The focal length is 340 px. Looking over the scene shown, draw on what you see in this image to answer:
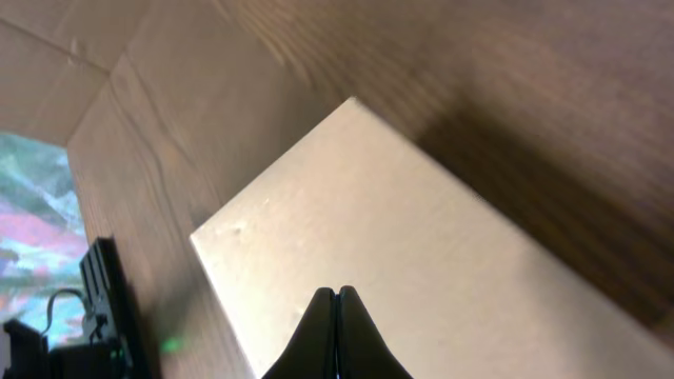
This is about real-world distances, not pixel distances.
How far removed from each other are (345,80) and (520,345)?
0.286 meters

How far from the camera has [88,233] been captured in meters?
0.595

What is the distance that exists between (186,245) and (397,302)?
0.346 metres

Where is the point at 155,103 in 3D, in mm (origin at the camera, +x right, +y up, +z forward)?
(-299, 141, 569)

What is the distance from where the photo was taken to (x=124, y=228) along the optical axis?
530mm

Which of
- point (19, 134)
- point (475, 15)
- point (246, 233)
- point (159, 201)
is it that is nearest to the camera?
point (246, 233)

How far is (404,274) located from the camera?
16.7 centimetres

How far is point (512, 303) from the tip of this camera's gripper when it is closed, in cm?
8.8

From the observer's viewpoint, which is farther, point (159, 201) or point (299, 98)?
point (159, 201)

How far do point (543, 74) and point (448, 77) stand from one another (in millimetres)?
72

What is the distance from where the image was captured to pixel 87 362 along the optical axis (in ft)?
1.285

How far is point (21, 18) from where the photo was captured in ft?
1.976

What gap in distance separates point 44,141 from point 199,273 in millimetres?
603

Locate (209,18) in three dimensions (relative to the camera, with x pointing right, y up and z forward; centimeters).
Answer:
(-19.8, 26.8, 53.7)

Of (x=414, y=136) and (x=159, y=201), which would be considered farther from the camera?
(x=159, y=201)

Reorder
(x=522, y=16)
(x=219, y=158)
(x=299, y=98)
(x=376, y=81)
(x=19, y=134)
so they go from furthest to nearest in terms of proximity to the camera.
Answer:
(x=19, y=134) > (x=219, y=158) > (x=299, y=98) > (x=376, y=81) > (x=522, y=16)

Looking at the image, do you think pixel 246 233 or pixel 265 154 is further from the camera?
pixel 265 154

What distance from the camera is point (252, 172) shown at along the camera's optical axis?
399 mm

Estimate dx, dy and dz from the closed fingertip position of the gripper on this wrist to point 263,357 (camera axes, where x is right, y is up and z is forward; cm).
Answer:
(-4.1, -6.4, 10.4)

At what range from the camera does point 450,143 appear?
0.277m

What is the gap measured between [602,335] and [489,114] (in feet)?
0.597

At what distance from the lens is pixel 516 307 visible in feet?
0.457

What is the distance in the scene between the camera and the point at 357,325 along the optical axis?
0.234 ft

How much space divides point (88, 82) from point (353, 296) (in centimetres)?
84.8

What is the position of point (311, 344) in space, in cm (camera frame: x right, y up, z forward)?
(-0.4, -3.0, 6.5)

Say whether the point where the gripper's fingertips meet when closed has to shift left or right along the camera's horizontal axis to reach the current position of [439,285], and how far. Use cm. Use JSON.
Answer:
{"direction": "right", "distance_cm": 4.9}

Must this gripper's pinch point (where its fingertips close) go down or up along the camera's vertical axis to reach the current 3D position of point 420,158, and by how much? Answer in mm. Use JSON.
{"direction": "up", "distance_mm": 50}
